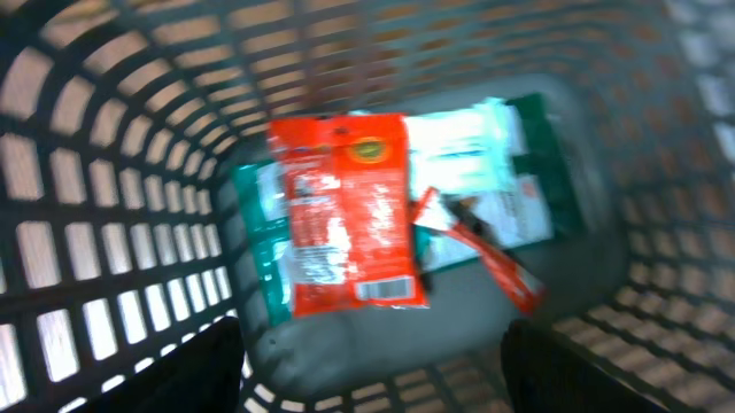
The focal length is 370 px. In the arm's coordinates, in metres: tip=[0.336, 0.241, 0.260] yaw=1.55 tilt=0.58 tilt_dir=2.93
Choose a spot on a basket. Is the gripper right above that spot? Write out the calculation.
Basket: at (149, 82)
Where the gripper would land: (337, 276)
Error right in the image ≈ -0.106 m
Error up in the image ≈ 0.112 m
Image right, in the arm's axes = (cos(yaw), sin(yaw)) = (cos(1.55), sin(1.55)) = (0.021, 1.000)
Image up, in the arm's axes = (-sin(yaw), cos(yaw)) = (-1.000, 0.021)
Move = error right * image right + error up * image up = -0.106 * (0.021, 1.000) + 0.112 * (-1.000, 0.021) = (-0.114, -0.104) m
Target = tip + move = (0.336, 0.241) + (-0.114, -0.104) = (0.222, 0.137) m
Length of the move = sqrt((-0.114)^2 + (-0.104)^2) = 0.154 m
Lined up (within 0.02 m)? 0.154 >= 0.02, so no
